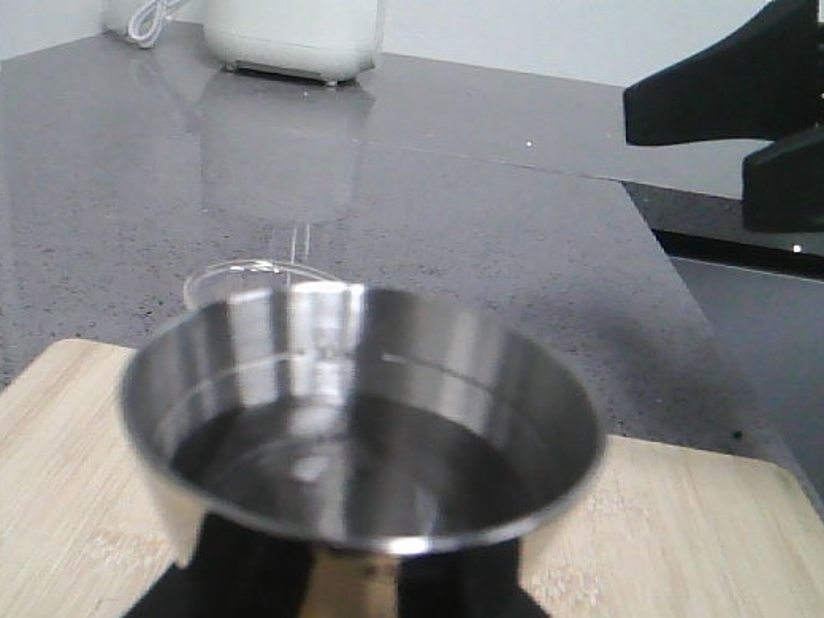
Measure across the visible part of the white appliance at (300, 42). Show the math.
Real size ~ 18.8 cm
Edge pixels: (206, 42), (381, 42)
Size in pixels = 381 - 206 = 175 px
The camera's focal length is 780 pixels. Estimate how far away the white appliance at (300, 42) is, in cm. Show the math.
Distance = focal length * real size / size in pixels = 780 * 18.8 / 175 = 83.8 cm
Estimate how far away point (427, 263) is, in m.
0.454
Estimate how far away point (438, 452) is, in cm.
11.1
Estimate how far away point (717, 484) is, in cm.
26.6
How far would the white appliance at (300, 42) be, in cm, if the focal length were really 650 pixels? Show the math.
Distance = focal length * real size / size in pixels = 650 * 18.8 / 175 = 69.8 cm
